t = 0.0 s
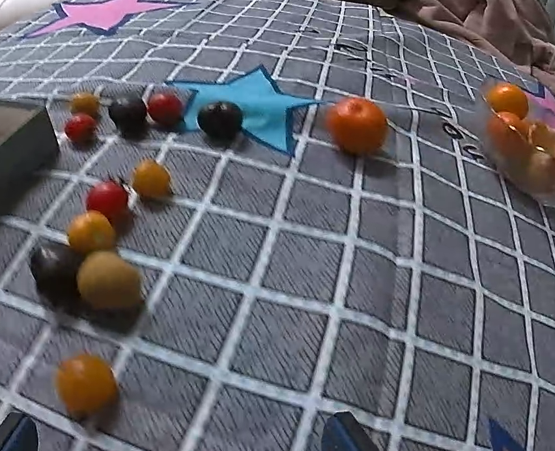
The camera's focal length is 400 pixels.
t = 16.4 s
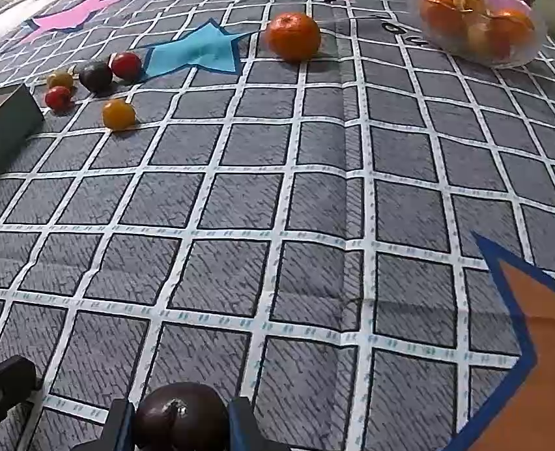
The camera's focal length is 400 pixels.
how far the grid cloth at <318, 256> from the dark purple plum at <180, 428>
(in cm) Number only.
8.6
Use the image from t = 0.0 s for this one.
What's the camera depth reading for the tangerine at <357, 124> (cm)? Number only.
24.1
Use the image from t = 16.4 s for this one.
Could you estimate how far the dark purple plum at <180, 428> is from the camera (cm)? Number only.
9.6
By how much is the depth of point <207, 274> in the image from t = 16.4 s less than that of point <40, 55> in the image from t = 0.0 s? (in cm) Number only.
19.3
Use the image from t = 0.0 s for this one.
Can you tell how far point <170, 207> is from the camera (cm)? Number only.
20.8
